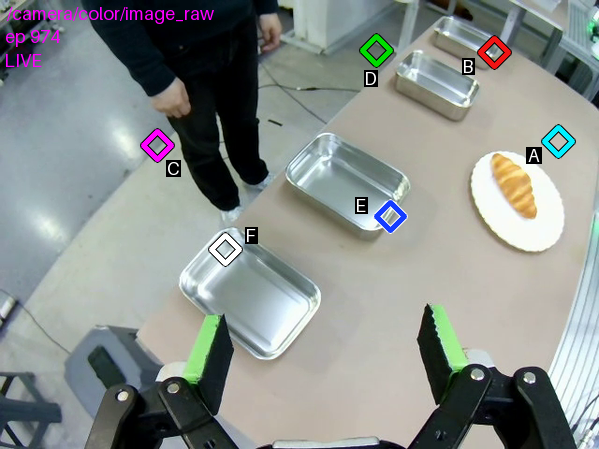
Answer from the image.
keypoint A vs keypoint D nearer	Keypoint A
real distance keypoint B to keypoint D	161.8 centimeters
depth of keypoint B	72.2 centimeters
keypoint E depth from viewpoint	51.9 centimeters
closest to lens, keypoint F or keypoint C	Keypoint F
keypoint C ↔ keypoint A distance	190.2 centimeters
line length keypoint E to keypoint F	26.3 centimeters
